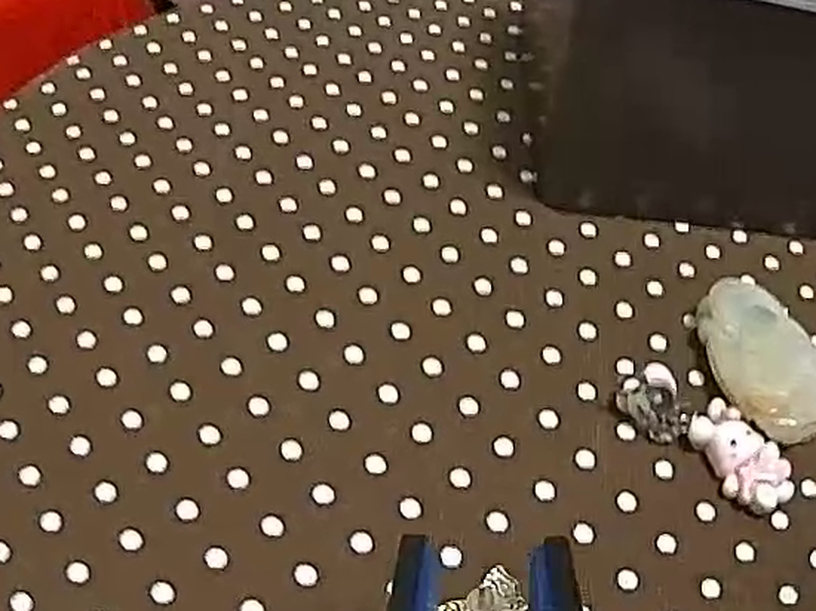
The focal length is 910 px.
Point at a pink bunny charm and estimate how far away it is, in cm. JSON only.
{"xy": [757, 476], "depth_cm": 17.9}
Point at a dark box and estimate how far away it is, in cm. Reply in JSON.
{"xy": [764, 54], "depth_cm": 19.6}
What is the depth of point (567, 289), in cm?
21.4
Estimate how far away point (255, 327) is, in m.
0.19
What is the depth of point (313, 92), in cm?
25.2
